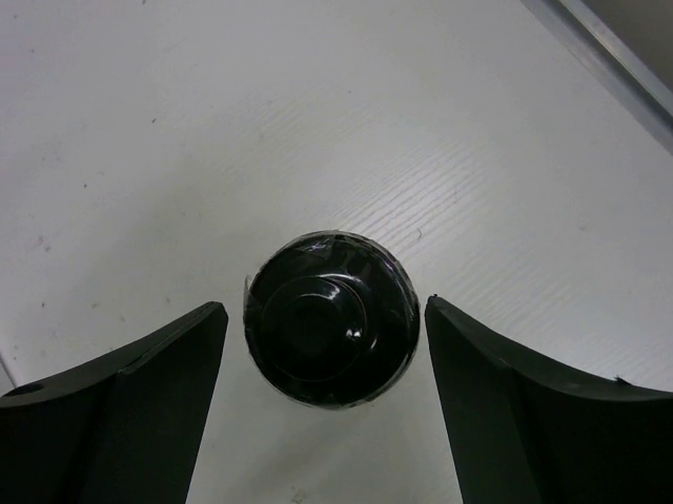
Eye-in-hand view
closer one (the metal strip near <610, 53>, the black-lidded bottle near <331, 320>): the black-lidded bottle
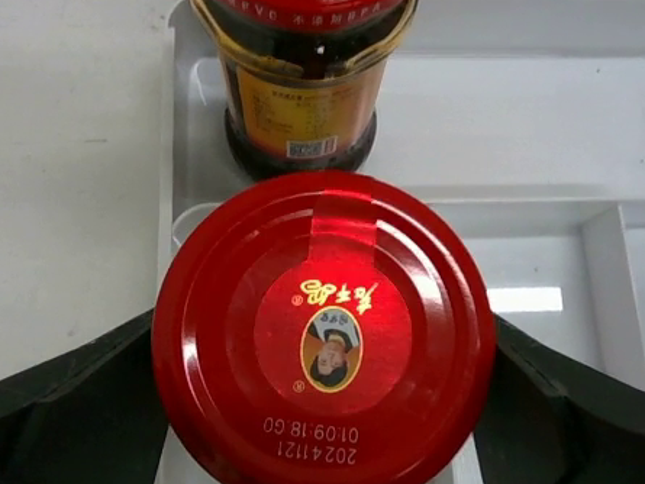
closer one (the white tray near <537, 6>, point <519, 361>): point <519, 361>
